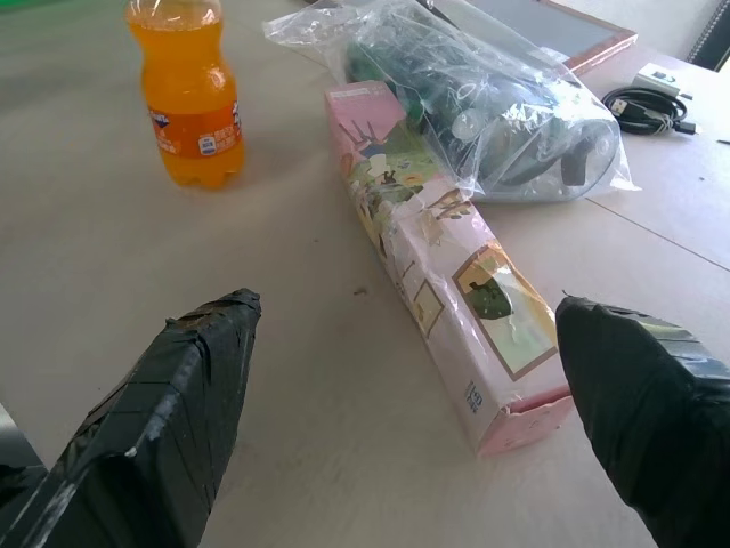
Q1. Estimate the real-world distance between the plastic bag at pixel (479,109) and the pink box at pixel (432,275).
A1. Around 115 mm, point to point.

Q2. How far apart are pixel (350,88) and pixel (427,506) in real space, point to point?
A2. The distance is about 263 mm.

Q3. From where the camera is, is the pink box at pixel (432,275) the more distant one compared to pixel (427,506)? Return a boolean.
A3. True

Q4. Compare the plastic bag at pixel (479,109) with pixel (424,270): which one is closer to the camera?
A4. That would be pixel (424,270).

